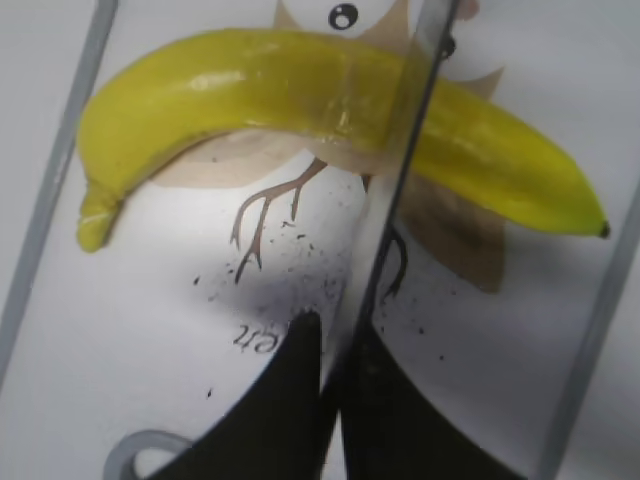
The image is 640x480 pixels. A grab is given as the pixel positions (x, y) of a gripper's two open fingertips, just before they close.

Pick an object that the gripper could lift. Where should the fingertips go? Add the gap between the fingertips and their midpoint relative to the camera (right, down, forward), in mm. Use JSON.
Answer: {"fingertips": [[186, 23], [237, 169]], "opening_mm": 55, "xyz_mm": [-40, -47, 180]}

